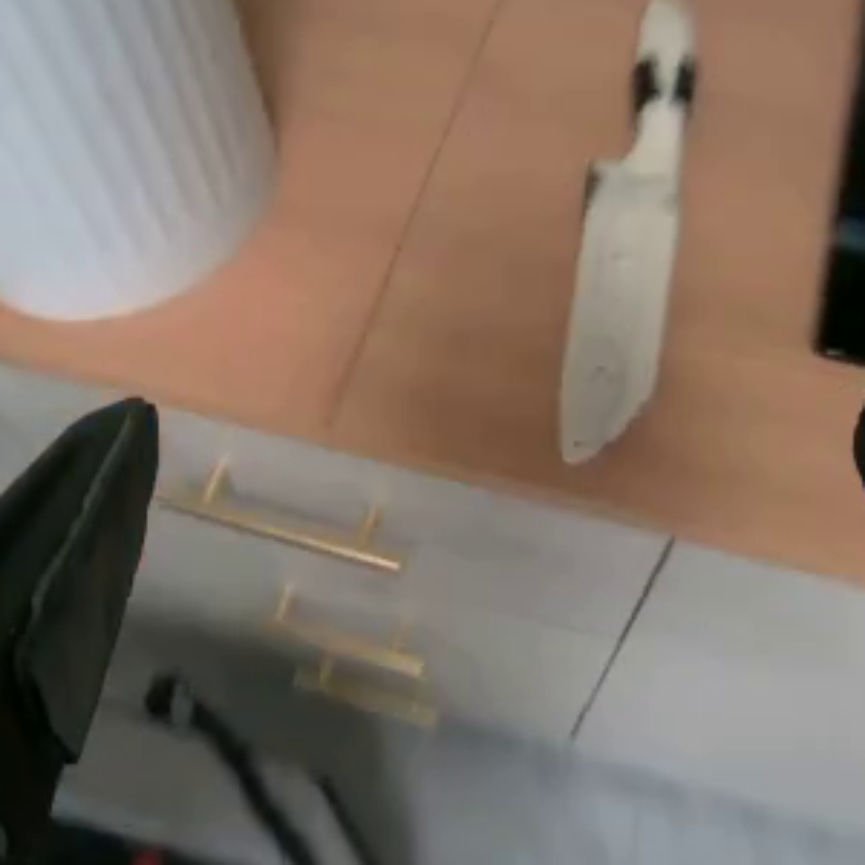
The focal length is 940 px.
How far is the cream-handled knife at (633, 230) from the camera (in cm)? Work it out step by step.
Real span ≈ 4.2 cm
Opposite edges: (585, 224), (676, 236)
Span in the image = sqrt((676 - 585)^2 + (236 - 224)^2) = 92 px
Depth = focal length * real span / span in the image = 940 * 4.2 / 92 = 42.9 cm
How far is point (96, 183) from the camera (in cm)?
35.5
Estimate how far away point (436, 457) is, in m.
0.403
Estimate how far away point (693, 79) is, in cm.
47.2
